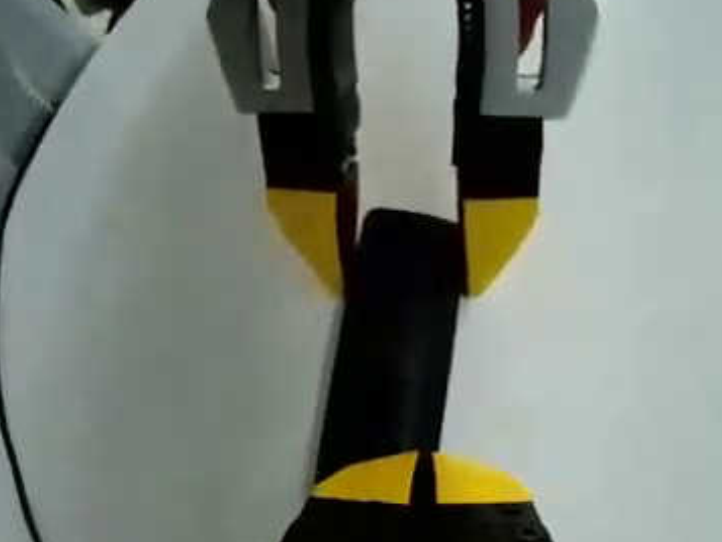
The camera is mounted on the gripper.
Input: Estimate depth: the spot at column 601, row 340. Use a full sentence.
Output: Measured from the camera, the spot at column 601, row 340 is 144 mm away.
Input: Say how far the spot at column 253, row 166 is from the spot at column 282, row 354. Use a full sentence.
Output: The segment joining the spot at column 253, row 166 and the spot at column 282, row 354 has a length of 80 mm.
Input: How far are the remote control at pixel column 391, row 334 and the spot at column 284, row 458 from each other? Use a full sentence.
Output: The 3D distance between the remote control at pixel column 391, row 334 and the spot at column 284, row 458 comes to 60 mm.
Input: Work out how far the remote control at pixel column 391, row 334 is from the camera's viewpoint. Use a full sentence.
Output: Relative to the camera, the remote control at pixel column 391, row 334 sits at a depth of 134 mm.
Input: How far off is the spot at column 468, row 207 from whoever took this picture? Use a full sentence.
Output: Measured from the camera, the spot at column 468, row 207 is 107 mm away.
Input: distance from camera to the spot at column 710, row 61? Use a full sentence.
Output: The camera is separated from the spot at column 710, row 61 by 184 mm.
Input: How far is the spot at column 468, row 207 away from the spot at column 601, row 340? Use a full sentence.
Output: The segment joining the spot at column 468, row 207 and the spot at column 601, row 340 has a length of 85 mm.
Input: Is the spot at column 253, row 166 more in the foreground than the spot at column 284, row 458? (yes/no)
Output: no
